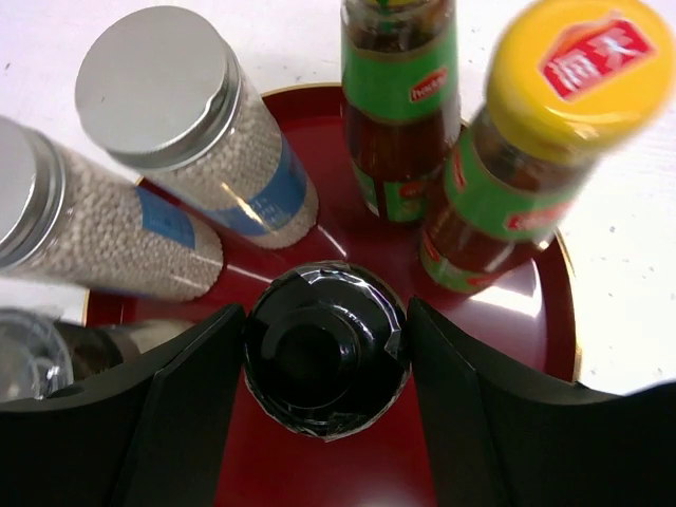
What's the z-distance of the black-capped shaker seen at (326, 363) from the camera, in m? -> 0.124 m
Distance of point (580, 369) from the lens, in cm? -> 21.7 cm
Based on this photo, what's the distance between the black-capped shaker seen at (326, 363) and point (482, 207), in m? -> 0.065 m
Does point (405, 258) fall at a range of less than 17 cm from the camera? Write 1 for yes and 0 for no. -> 0
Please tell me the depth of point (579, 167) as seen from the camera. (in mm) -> 88 mm
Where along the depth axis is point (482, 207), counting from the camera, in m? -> 0.122 m
